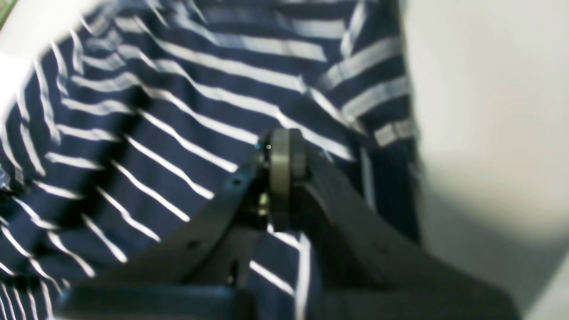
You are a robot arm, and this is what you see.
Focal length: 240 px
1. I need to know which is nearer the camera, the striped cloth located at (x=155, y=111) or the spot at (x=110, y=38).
the striped cloth located at (x=155, y=111)
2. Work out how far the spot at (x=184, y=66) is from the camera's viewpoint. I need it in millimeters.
229 millimeters
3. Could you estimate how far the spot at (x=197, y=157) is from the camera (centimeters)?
20.0 centimeters
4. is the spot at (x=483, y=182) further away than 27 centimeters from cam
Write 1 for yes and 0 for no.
0
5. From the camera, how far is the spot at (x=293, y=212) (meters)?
0.098 meters
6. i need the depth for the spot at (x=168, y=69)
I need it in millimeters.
233 millimeters
